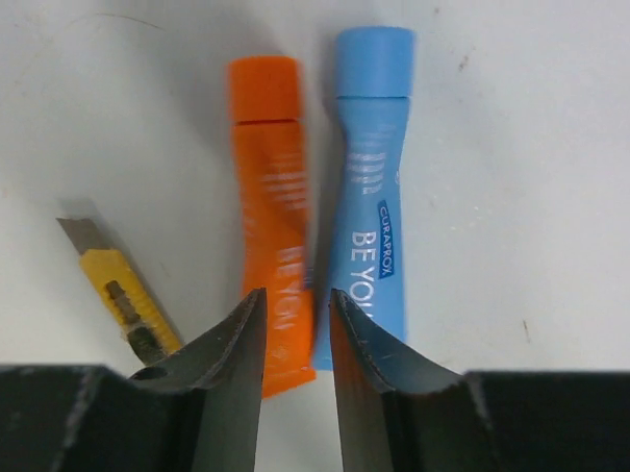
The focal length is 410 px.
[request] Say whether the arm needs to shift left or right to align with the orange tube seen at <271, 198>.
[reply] left
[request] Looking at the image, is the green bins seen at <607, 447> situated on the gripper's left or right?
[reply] not visible
